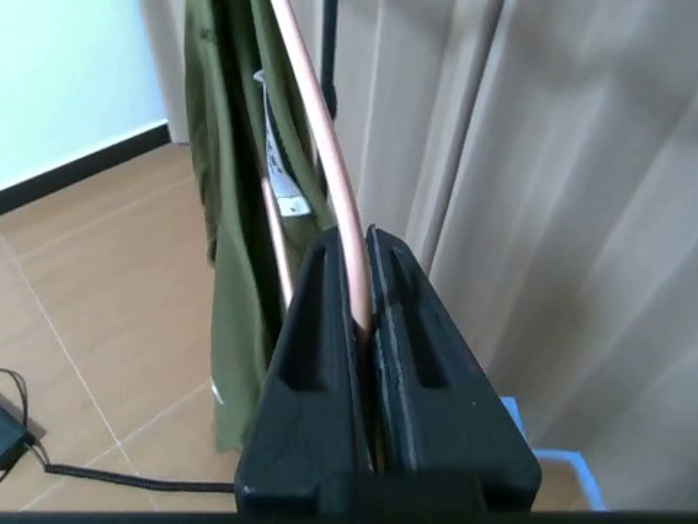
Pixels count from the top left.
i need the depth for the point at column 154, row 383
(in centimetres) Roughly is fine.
122
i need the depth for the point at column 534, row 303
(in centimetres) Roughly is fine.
95
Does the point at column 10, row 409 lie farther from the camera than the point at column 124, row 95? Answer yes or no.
No.
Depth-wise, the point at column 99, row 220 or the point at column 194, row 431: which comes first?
point at column 194, row 431
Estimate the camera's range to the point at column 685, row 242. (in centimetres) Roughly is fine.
71
